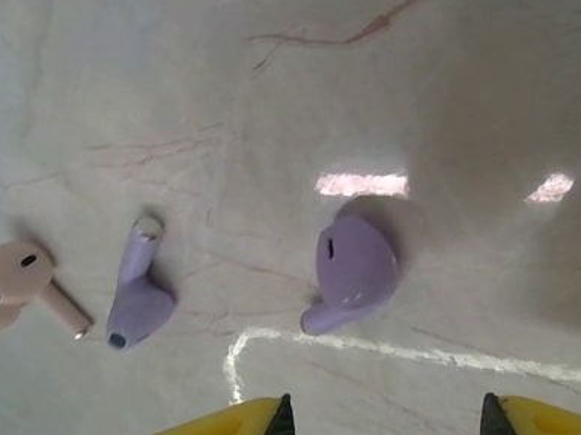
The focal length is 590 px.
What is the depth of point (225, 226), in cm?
12.3
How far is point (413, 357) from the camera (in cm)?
12.1
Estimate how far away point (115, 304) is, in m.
0.137
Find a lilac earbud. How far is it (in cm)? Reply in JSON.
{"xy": [358, 276], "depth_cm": 10.4}
